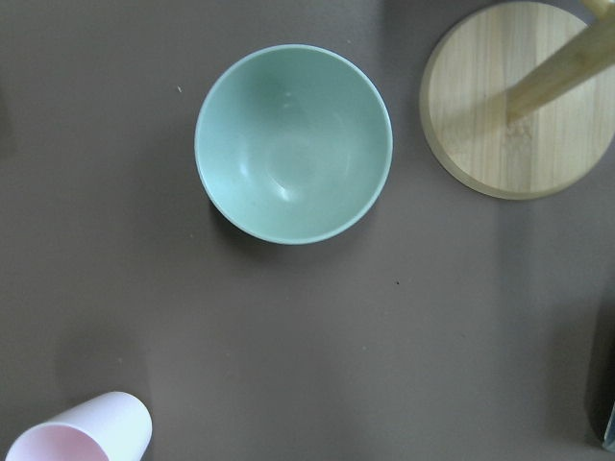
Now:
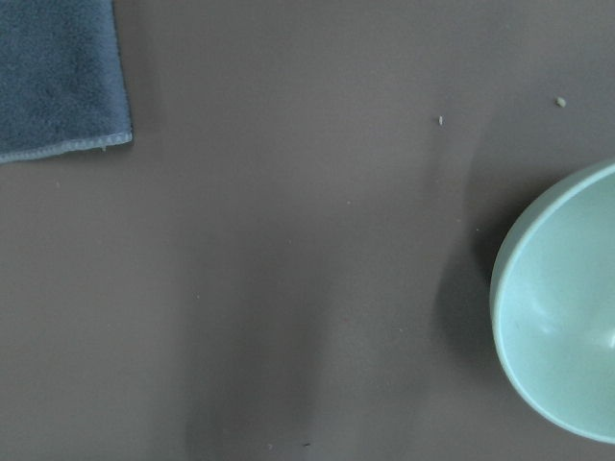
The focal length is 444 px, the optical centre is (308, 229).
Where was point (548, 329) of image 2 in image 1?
[275, 205]
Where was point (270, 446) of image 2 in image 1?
[119, 362]
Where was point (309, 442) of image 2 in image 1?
[148, 350]
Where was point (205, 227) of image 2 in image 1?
[48, 193]
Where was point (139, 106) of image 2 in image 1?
[0, 123]
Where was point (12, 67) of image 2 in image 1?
out of view
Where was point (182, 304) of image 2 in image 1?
[39, 255]
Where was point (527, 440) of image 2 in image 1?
[304, 306]
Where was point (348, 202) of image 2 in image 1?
[137, 155]
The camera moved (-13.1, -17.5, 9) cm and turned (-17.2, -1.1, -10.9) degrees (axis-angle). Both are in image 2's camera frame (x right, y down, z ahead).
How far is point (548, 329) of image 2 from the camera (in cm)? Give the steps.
Same point in image 1: (275, 205)
Lens distortion: small
Without the rotation = (275, 205) rotated by (17.2, 1.1, 10.9) degrees = (300, 60)
Parallax in y = 60 - 329 = -269 px
Pixels from centre = 60 - 229 = -169 px
Depth = (focal length * move down - pixels from centre * move ahead) / parallax = (444 * (-17.5) - (-169) * 9) / (-269) = (-7770 - (-1521)) / (-269) = -6249 / (-269) = 23.2 cm
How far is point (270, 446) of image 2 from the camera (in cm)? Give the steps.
Same point in image 1: (119, 362)
Lens distortion: small
Without the rotation = (119, 362) rotated by (17.2, 1.1, 10.9) degrees = (126, 190)
Parallax in y = 190 - 446 = -256 px
Pixels from centre = 190 - 229 = -39 px
Depth = (focal length * move down - pixels from centre * move ahead) / parallax = (444 * (-17.5) - (-39) * 9) / (-256) = (-7770 - (-351)) / (-256) = -7419 / (-256) = 29.0 cm
